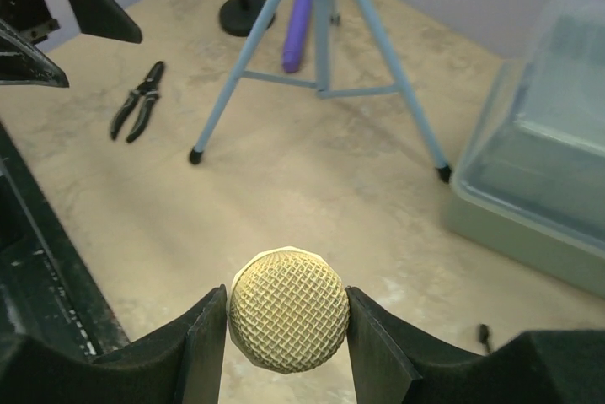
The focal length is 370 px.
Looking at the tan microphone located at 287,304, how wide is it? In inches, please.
~1.7 in
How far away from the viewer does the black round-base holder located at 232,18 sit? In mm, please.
~679 mm
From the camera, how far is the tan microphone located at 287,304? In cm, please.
~12.1 cm
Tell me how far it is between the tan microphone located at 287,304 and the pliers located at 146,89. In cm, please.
~60.9 cm
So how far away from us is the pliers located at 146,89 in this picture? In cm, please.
~62.6 cm
